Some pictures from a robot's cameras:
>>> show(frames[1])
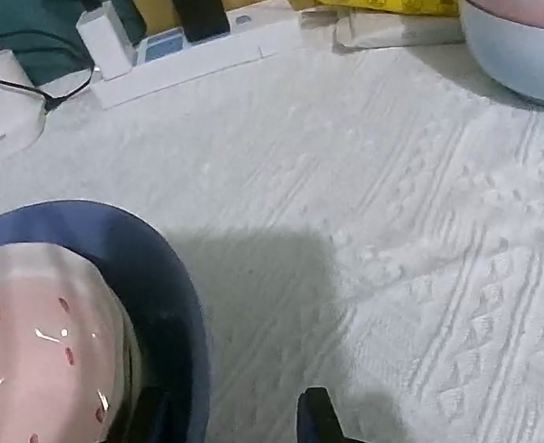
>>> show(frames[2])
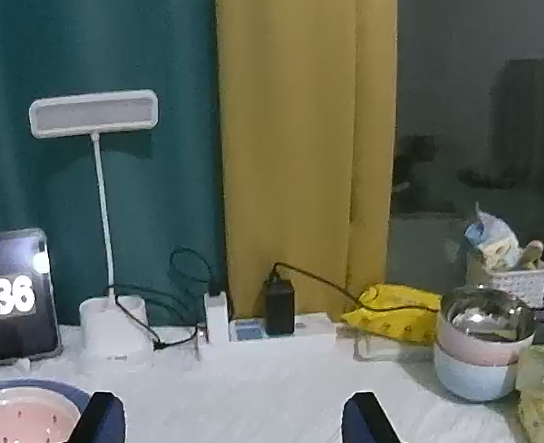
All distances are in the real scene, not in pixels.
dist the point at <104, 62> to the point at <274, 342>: 43.4 centimetres
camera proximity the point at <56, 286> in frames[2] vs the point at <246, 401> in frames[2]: the point at <246, 401> in frames[2]
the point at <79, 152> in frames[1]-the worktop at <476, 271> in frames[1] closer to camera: the worktop at <476, 271> in frames[1]
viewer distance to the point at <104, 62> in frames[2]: 58.9 centimetres
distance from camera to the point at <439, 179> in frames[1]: 24.6 centimetres
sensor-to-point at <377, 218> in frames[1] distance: 23.8 centimetres
